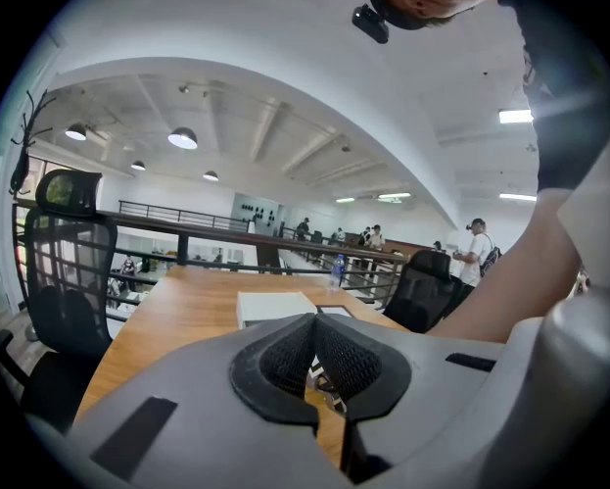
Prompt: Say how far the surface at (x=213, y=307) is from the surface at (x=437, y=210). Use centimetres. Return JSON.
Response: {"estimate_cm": 405}

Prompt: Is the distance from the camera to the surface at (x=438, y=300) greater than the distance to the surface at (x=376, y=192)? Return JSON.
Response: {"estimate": false}

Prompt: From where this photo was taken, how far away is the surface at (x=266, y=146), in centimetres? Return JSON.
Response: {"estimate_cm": 451}

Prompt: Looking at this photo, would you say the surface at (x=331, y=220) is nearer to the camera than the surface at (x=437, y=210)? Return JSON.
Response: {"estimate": false}

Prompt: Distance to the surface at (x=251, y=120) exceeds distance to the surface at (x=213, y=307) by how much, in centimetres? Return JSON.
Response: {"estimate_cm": 277}

